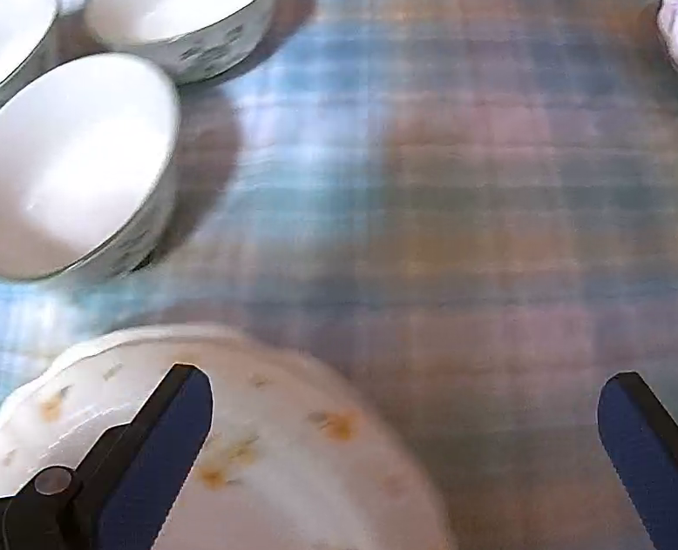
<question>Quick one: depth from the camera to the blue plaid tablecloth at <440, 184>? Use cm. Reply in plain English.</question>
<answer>Looks like 27.1cm.</answer>
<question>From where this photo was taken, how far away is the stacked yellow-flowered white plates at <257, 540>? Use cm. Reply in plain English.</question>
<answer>18.8cm or so.</answer>
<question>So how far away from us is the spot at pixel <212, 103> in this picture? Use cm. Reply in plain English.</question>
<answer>Roughly 30.8cm.</answer>
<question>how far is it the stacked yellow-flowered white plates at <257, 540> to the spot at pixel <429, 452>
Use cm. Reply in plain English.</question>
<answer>Approximately 8.0cm.</answer>
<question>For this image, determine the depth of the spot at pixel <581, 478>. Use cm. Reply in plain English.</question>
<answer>Its depth is about 20.4cm.</answer>
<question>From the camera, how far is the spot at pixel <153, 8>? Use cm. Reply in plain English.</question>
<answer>The depth is 30.3cm.</answer>
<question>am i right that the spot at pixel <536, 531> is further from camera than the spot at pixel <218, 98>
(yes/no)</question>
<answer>no</answer>
